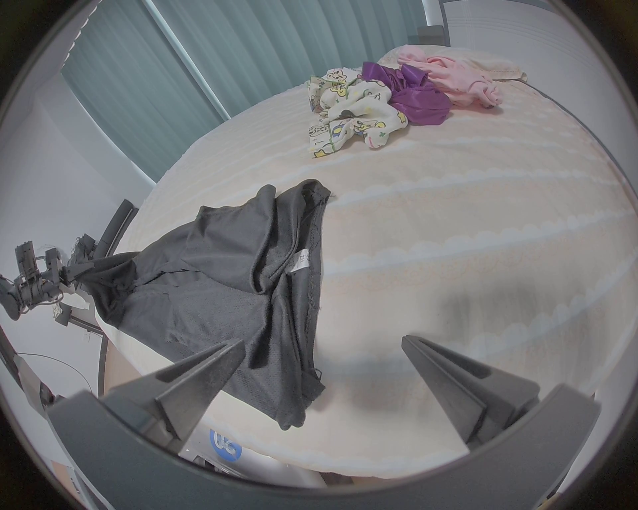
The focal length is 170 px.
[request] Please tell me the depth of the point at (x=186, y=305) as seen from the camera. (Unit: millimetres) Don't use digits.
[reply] One hundred sixty-one millimetres.
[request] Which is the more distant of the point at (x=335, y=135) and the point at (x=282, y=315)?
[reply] The point at (x=335, y=135).
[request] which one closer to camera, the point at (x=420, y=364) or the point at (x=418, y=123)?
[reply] The point at (x=420, y=364).
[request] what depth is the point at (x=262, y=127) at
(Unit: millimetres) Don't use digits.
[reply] Four hundred forty-seven millimetres.
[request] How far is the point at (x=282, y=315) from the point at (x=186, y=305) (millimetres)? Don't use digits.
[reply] One hundred twenty-nine millimetres.
